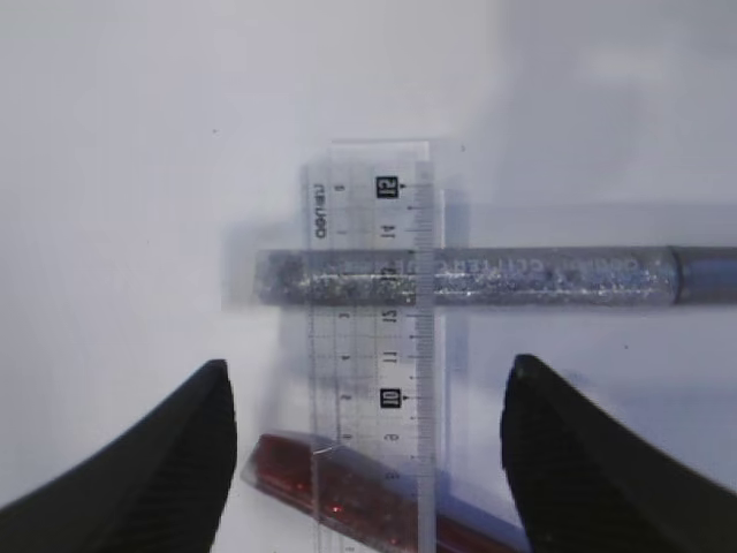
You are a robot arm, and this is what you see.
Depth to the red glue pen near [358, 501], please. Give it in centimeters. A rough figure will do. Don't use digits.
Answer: fourteen centimetres
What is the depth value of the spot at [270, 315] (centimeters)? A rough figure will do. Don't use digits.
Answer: fifteen centimetres
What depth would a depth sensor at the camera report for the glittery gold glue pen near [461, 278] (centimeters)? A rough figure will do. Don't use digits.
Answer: thirteen centimetres
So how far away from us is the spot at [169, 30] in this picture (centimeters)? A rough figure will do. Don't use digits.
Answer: fourteen centimetres
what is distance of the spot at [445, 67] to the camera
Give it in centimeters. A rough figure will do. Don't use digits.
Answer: fourteen centimetres
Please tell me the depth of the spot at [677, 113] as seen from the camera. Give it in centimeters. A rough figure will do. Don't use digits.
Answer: thirteen centimetres
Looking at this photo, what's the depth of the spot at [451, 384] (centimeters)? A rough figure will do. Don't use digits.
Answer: fifteen centimetres
